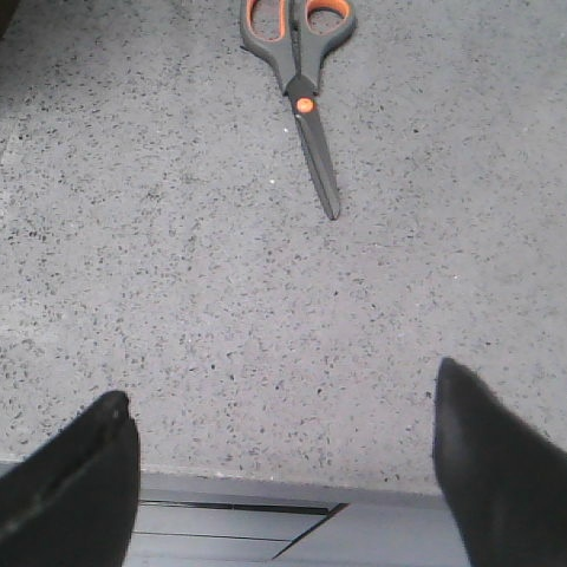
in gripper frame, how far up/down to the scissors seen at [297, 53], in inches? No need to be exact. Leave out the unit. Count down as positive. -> -3
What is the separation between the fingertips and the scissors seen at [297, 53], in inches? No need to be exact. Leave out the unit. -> 12
